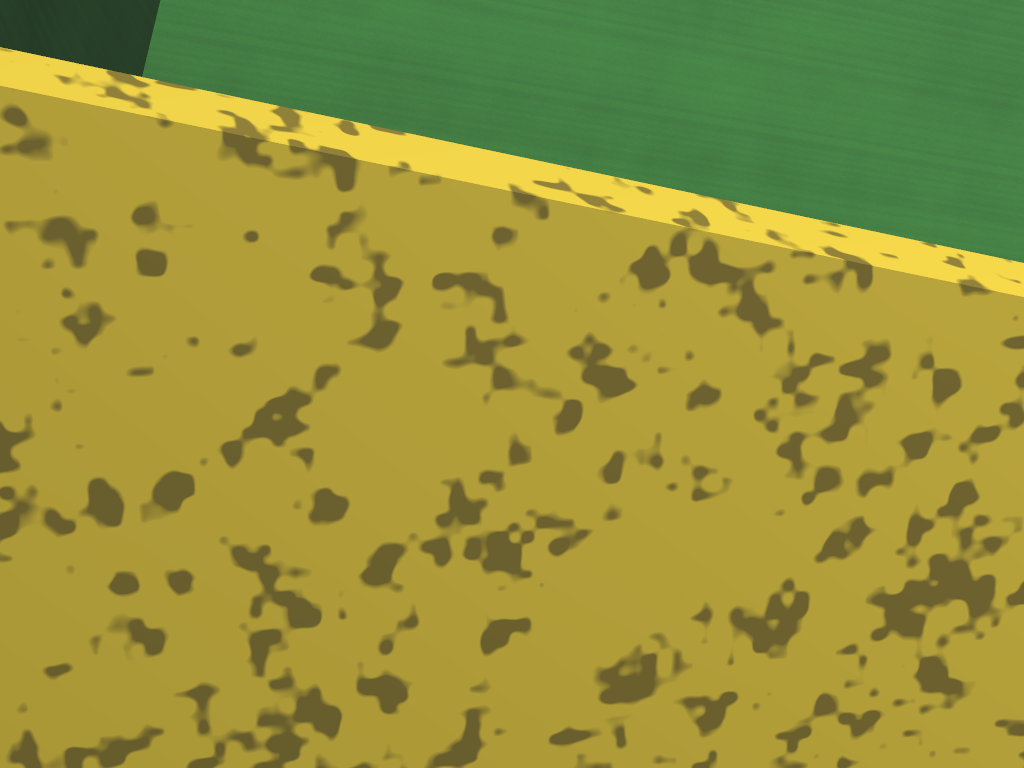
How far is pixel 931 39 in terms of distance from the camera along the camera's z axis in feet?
2.77

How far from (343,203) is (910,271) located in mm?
111

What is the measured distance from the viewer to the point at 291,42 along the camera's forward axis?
77.1cm

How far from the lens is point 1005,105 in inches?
34.07

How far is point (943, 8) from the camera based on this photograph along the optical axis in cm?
83.9

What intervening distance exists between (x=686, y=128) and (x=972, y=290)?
354 millimetres

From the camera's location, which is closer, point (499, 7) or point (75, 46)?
point (499, 7)

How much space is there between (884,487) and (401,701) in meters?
0.10

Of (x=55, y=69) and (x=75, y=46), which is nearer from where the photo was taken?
(x=55, y=69)

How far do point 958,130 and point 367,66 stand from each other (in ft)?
0.70

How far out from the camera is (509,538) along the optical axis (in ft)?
1.61

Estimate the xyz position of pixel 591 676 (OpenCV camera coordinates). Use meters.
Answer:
(0.016, 0.059, 0.508)

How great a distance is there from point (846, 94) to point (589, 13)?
10.0cm

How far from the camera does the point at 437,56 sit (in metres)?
0.79

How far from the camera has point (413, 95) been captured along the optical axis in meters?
0.79

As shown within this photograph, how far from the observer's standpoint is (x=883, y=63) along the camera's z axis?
842 millimetres

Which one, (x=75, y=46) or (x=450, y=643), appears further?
(x=75, y=46)

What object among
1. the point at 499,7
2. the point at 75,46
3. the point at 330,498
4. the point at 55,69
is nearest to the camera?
the point at 55,69

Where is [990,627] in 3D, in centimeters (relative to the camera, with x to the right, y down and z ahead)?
(9.9, 5.0, 52.1)

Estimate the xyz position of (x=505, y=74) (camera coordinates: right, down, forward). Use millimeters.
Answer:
(-2, -98, 799)

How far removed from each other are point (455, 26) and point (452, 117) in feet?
0.10

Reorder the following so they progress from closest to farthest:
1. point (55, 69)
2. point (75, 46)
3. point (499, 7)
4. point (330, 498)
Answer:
point (55, 69) < point (330, 498) < point (499, 7) < point (75, 46)

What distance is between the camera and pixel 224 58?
766 mm
